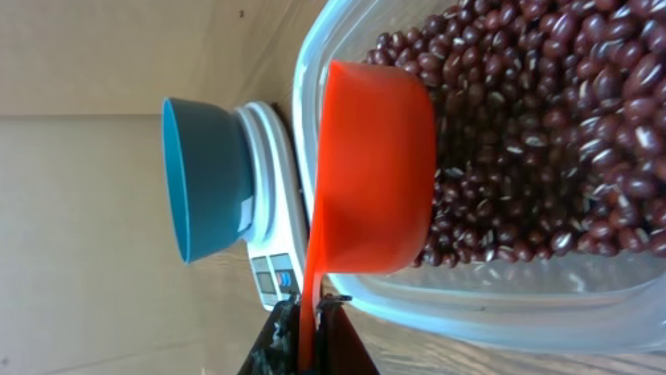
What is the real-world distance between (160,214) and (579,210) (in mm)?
1144

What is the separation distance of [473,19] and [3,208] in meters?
1.172

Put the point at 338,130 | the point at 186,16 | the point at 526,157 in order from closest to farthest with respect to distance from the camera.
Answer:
the point at 338,130, the point at 526,157, the point at 186,16

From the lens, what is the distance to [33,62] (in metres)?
0.726

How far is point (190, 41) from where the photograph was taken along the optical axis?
0.743 meters

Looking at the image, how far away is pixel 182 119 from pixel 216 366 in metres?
0.781

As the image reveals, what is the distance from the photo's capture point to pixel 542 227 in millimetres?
139

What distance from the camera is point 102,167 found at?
3.546 feet

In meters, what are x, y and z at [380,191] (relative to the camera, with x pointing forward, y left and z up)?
(0.097, -0.011, -0.001)

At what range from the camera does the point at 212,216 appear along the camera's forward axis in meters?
0.372

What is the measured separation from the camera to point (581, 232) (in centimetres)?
13.0

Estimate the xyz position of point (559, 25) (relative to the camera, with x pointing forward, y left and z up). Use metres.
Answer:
(0.113, -0.060, 0.043)

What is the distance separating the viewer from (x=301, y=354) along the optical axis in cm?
7.2

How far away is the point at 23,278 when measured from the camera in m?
0.990

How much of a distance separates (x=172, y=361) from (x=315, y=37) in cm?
116.3

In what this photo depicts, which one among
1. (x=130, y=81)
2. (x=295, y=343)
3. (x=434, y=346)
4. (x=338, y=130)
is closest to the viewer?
(x=295, y=343)

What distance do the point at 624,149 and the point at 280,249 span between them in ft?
1.099

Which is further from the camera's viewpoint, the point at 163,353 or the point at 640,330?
the point at 163,353

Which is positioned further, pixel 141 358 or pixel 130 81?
pixel 141 358

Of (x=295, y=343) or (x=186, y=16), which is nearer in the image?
(x=295, y=343)

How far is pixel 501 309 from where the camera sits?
10.6cm

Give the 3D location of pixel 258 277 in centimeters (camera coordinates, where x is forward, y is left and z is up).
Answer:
(49.9, 8.6, -10.3)

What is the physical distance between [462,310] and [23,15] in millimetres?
718
